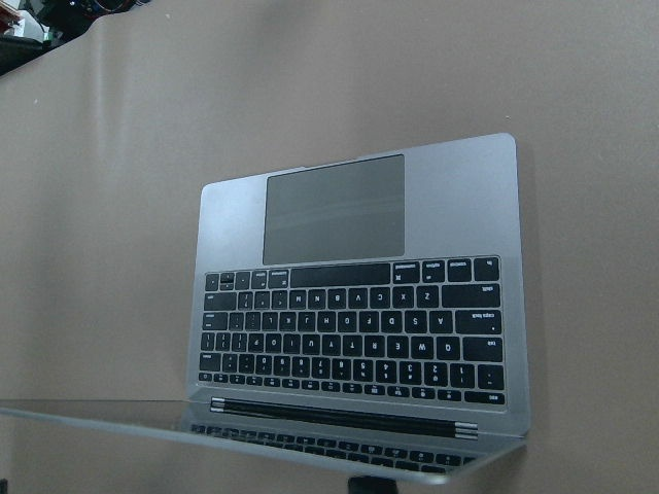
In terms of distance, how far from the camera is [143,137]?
565mm

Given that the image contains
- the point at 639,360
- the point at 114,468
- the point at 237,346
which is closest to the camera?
the point at 639,360

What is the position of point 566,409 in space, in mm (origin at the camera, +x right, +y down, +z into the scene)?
(152, 105, 306)

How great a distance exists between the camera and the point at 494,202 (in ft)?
1.129

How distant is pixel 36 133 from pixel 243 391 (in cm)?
52.5

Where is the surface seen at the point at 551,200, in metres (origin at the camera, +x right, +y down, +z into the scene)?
(0.155, -0.032, 0.334)

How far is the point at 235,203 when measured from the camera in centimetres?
46.5

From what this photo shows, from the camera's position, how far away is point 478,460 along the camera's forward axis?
0.221m

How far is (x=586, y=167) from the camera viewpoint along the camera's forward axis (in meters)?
0.327

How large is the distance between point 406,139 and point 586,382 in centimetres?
22.3

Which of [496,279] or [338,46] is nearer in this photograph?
[496,279]

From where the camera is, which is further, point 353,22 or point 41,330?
point 41,330

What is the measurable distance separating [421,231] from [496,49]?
15.5 cm

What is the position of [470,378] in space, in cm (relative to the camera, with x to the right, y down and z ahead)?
(9.6, 9.2, 32.9)

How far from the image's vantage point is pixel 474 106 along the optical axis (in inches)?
14.72

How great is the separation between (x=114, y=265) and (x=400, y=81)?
0.375m

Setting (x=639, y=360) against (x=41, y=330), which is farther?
(x=41, y=330)

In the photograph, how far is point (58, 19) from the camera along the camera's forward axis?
767 millimetres

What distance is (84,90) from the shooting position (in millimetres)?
644

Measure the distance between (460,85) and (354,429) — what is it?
282 mm

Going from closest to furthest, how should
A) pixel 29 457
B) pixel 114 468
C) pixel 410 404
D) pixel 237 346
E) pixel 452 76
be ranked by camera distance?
pixel 410 404 < pixel 452 76 < pixel 237 346 < pixel 114 468 < pixel 29 457

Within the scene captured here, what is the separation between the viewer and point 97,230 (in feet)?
1.887

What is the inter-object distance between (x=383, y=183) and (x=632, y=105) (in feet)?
0.592
